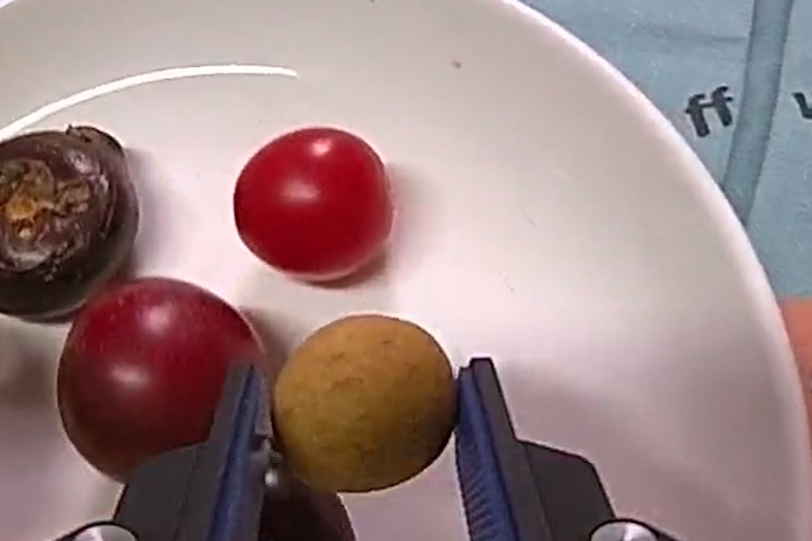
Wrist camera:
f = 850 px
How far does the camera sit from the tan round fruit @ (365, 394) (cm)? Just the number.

11

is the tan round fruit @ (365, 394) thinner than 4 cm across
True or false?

True

